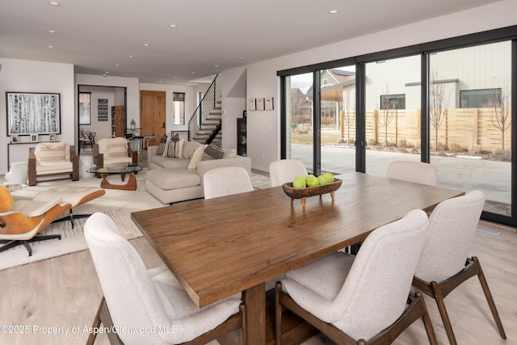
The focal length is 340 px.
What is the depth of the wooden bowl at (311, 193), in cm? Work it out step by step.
Endpoints: (282, 189), (342, 184)
Actual size: about 36.6 cm
Size in the image = sqrt((342 - 282)^2 + (189 - 184)^2) = 60 px
Depth = focal length * actual size / size in the image = 340 * 36.6 / 60 = 207.4 cm
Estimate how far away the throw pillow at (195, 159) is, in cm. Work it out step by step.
Endpoints: (202, 145), (191, 169)
Actual size: about 44.2 cm
Size in the image = sqrt((202 - 191)^2 + (169 - 145)^2) = 26 px
Depth = focal length * actual size / size in the image = 340 * 44.2 / 26 = 578.0 cm
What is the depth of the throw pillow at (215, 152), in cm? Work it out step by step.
Endpoints: (204, 151), (224, 151)
Actual size: about 32.8 cm
Size in the image = 224 - 204 = 20 px
Depth = focal length * actual size / size in the image = 340 * 32.8 / 20 = 557.6 cm
